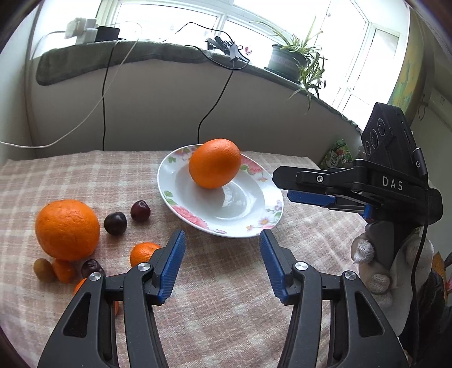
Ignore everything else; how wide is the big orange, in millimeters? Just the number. 76
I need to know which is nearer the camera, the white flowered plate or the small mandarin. small mandarin
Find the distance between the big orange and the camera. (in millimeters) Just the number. 227
